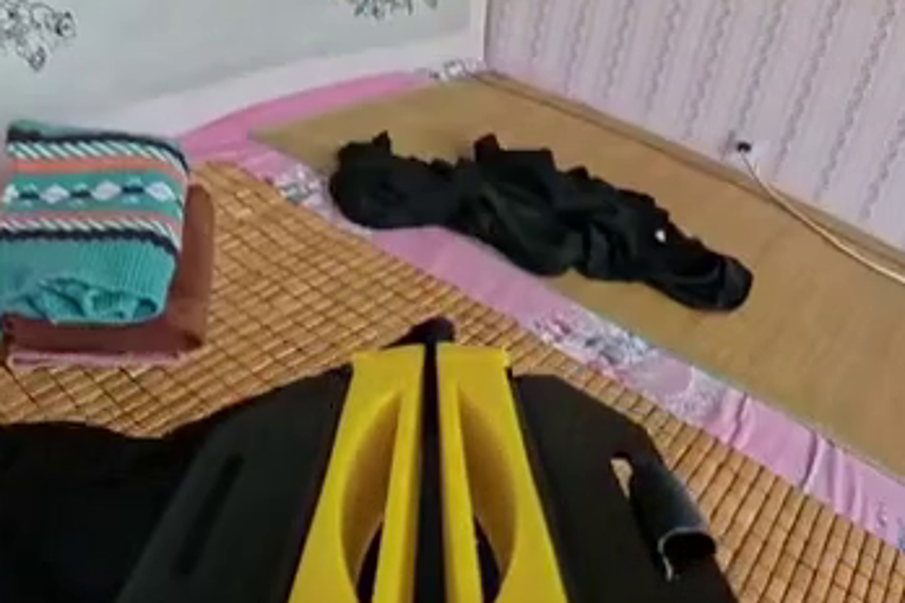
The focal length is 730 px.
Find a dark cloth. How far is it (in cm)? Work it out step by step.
Location: (544, 217)
Edge pixels: (339, 157), (748, 268)
Size in pixels = sqrt((748 - 339)^2 + (268 - 157)^2) = 424 px
Physical size ≈ 74.5 cm
Distance from the camera = focal length * physical size / size in pixels = 730 * 74.5 / 424 = 128.3 cm
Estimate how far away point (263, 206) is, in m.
1.204
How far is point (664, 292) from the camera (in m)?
1.176
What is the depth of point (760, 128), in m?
1.610
